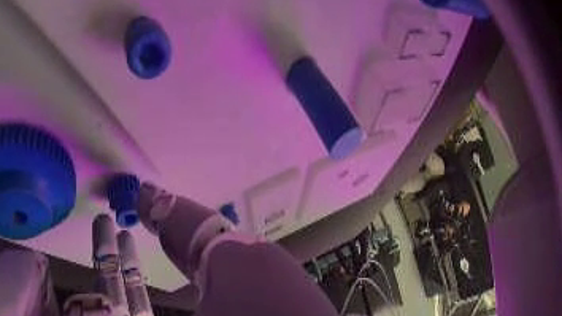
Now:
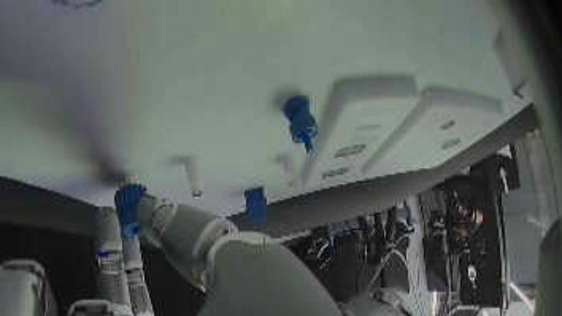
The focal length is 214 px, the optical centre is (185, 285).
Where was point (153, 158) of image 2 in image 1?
[151, 248]
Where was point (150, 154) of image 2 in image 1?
[149, 247]
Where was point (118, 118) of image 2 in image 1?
[133, 233]
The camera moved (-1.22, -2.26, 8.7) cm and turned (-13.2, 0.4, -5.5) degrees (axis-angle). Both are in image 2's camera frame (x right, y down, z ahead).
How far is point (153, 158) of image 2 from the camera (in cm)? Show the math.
Same point in image 1: (151, 248)
Lens distortion: too large to triangulate
Depth by eye: about 11.3 cm
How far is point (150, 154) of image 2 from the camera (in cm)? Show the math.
Same point in image 1: (149, 247)
Lens distortion: too large to triangulate
Depth by eye: about 10.9 cm
